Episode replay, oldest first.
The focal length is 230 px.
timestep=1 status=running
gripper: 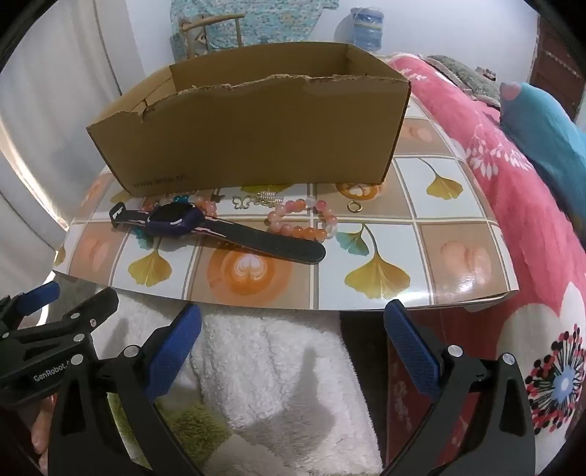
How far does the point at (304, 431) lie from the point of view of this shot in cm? 12.9 cm
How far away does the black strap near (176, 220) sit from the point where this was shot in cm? 17.7 cm
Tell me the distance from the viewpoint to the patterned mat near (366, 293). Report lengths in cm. 15.5 cm
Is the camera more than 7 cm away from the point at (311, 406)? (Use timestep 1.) yes
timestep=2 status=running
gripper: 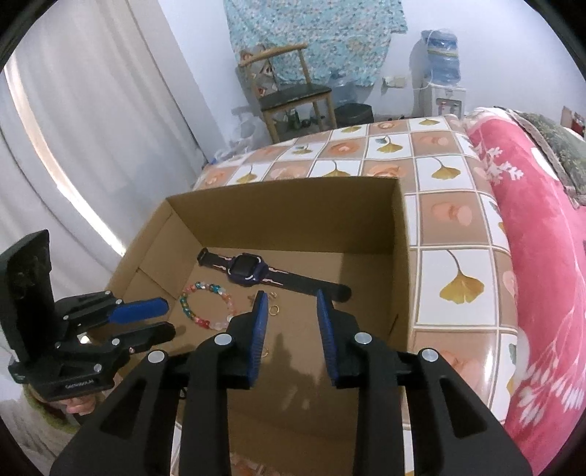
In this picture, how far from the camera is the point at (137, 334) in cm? 12.8 cm
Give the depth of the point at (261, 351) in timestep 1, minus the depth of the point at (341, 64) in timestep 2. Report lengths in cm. -105.8 cm
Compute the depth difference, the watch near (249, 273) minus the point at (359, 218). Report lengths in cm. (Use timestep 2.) 5.6 cm
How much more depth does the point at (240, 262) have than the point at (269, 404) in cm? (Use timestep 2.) 10.7 cm
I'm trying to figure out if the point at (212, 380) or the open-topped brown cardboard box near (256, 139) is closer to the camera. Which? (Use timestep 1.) the point at (212, 380)
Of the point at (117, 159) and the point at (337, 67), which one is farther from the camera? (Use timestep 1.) the point at (337, 67)
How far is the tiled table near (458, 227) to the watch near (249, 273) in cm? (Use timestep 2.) 26.7 cm
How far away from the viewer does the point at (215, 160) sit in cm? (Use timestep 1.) 19.9 cm
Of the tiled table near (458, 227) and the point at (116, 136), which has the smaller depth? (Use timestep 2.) the tiled table near (458, 227)
